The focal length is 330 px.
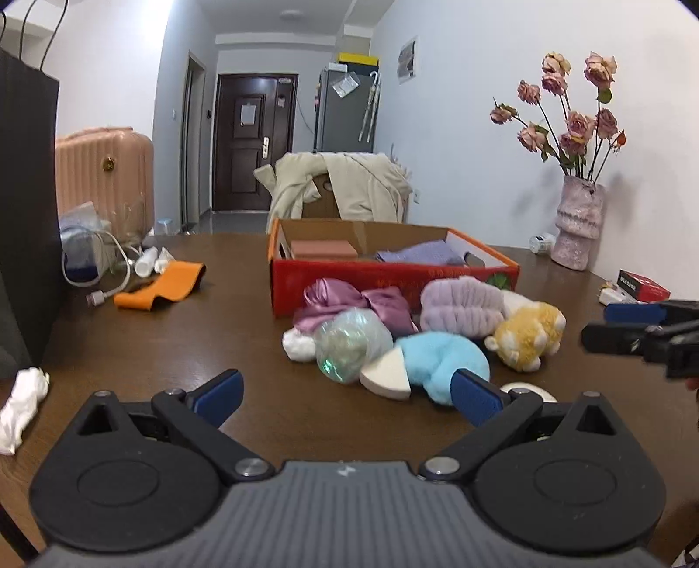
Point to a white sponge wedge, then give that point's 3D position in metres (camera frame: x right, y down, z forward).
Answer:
(387,376), at (0.030, 0.067, 0.250)

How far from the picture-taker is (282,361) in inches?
11.39

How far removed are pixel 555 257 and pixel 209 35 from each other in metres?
4.44

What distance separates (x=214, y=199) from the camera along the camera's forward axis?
14.413 ft

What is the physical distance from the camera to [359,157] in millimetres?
1193

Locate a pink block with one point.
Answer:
(323, 249)

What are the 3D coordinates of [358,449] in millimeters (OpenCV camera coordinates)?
(7, 108, 205)

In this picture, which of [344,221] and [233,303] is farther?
[344,221]

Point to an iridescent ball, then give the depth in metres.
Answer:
(352,343), 0.252 metres

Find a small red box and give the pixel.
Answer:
(642, 286)

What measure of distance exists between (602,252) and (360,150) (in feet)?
8.68

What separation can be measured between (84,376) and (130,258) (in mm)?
291

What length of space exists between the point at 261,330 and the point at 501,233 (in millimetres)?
1108

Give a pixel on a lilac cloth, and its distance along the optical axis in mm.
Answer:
(420, 254), 540 mm

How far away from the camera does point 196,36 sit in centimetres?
248.0

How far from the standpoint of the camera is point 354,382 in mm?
272

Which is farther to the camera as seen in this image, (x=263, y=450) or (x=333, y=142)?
(x=333, y=142)

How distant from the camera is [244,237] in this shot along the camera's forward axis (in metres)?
0.67

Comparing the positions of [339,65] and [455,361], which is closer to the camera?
[455,361]

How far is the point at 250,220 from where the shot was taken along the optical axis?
4.03m

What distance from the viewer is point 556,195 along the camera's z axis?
2.775 feet

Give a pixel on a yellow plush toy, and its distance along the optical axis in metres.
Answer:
[529, 334], 0.281 metres

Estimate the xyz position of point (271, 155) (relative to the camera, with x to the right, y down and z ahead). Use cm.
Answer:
(-112.1, -198.3, 435.6)
